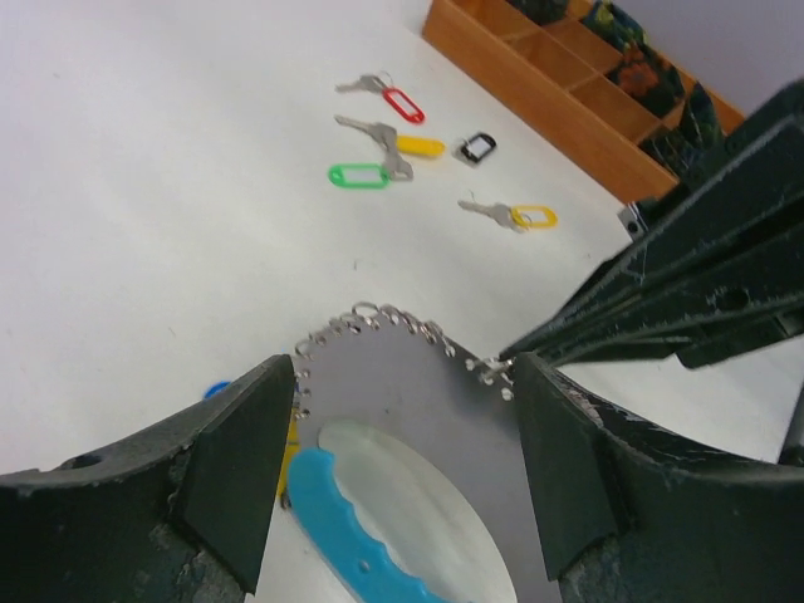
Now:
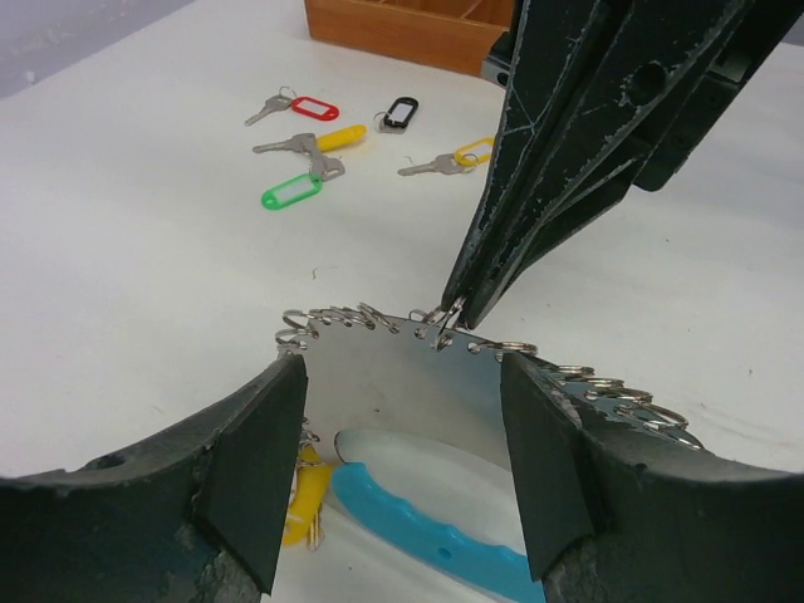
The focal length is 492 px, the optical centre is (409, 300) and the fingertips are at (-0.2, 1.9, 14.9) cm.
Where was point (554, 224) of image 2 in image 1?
[612, 347]
